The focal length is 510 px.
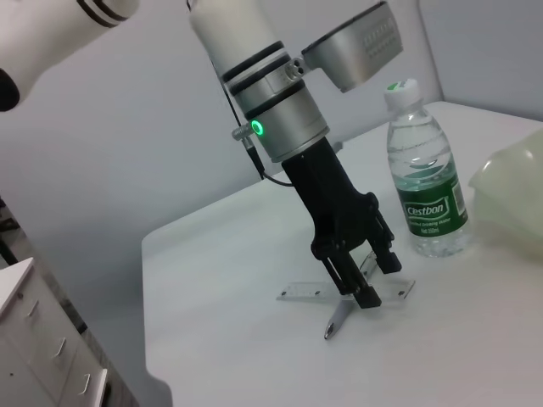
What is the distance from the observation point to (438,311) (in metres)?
0.46

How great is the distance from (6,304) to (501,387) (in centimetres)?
146.9

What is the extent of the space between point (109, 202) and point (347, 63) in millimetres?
624

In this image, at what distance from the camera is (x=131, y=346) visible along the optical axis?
978 millimetres

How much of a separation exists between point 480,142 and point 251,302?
1.326ft

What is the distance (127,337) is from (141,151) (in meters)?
0.35

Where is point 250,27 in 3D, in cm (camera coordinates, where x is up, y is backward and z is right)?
(13.1, -38.1, -1.9)

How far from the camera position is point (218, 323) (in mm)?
565

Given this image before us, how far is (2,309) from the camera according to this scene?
4.766ft

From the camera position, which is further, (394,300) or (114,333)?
(114,333)

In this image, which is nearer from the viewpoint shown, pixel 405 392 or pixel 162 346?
pixel 405 392

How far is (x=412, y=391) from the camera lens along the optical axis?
15.29 inches

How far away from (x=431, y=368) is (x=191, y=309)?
0.31 metres

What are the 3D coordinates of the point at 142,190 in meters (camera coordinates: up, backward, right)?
(0.025, -0.897, -0.234)

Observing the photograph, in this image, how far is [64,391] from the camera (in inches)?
62.61

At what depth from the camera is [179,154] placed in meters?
0.90

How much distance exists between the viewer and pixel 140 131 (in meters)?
0.87

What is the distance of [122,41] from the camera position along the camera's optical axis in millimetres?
820

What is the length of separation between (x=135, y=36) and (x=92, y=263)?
15.44 inches

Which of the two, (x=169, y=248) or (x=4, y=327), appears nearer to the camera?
(x=169, y=248)

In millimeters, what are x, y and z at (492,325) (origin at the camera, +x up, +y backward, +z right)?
(-97, -418, 173)

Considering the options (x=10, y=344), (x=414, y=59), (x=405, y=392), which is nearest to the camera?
(x=405, y=392)

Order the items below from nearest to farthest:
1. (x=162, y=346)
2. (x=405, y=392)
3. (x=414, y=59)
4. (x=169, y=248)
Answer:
(x=405, y=392) < (x=162, y=346) < (x=169, y=248) < (x=414, y=59)
